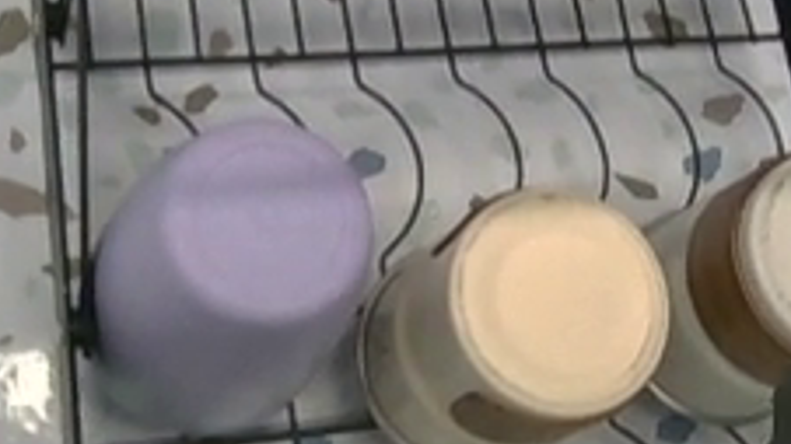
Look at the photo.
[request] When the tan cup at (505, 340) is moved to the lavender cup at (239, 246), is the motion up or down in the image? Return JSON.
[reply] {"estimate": "up"}
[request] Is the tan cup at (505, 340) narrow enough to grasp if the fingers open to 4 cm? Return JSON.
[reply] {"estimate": false}
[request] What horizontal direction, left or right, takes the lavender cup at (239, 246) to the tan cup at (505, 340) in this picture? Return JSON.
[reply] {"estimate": "right"}
